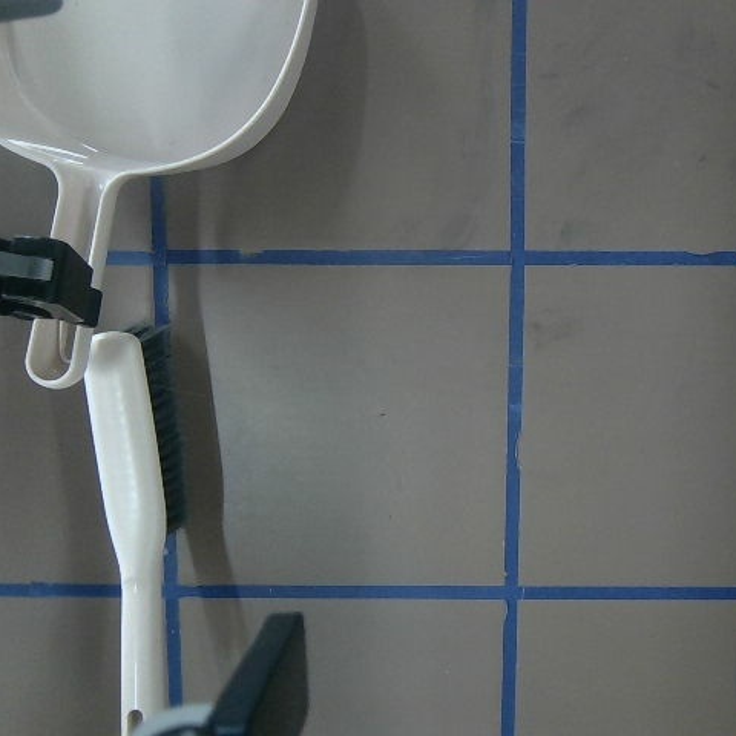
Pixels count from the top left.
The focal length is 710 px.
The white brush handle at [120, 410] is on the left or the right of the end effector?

Left.

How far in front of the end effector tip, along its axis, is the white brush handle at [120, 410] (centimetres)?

~28.4cm.

